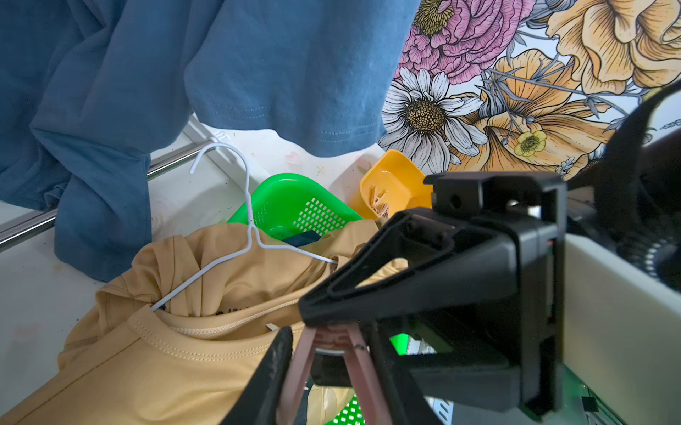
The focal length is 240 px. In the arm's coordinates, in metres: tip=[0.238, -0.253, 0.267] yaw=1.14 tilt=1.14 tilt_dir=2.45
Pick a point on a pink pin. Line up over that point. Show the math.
Pink pin: at (300, 364)
Where the gripper would land: (333, 340)
Error right in the picture ≈ -0.017 m
Error up in the picture ≈ -0.009 m
Picture right, in the arm's axes = (cos(yaw), sin(yaw)) = (cos(1.14), sin(1.14)) = (0.418, 0.909)
Picture up, in the arm's axes = (-sin(yaw), cos(yaw)) = (-0.909, 0.418)
Move = error right * picture right + error up * picture up = -0.017 * (0.418, 0.909) + (-0.009) * (-0.909, 0.418) = (0.001, -0.019) m
Goal = tip + move = (0.238, -0.253) + (0.001, -0.019) = (0.239, -0.272) m
Distance to move = sqrt(0.001^2 + (-0.019)^2) = 0.019 m
Lined up to begin with (within 0.02 m)? 0.019 < 0.02, so yes
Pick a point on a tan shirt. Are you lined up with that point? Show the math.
Tan shirt: at (166, 350)
Where the gripper would land: (333, 340)
Error right in the picture ≈ -0.064 m
Error up in the picture ≈ 0.005 m (as if seen from straight overhead; perspective puts the point's pixel below the landing spot)
Picture right, in the arm's axes = (cos(yaw), sin(yaw)) = (cos(1.14), sin(1.14)) = (0.418, 0.909)
Picture up, in the arm's axes = (-sin(yaw), cos(yaw)) = (-0.909, 0.418)
Move = error right * picture right + error up * picture up = -0.064 * (0.418, 0.909) + 0.005 * (-0.909, 0.418) = (-0.031, -0.056) m
Goal = tip + move = (0.238, -0.253) + (-0.031, -0.056) = (0.207, -0.309) m
Distance to move = sqrt((-0.031)^2 + (-0.056)^2) = 0.064 m
Lined up (within 0.02 m)? 0.064 >= 0.02, so no
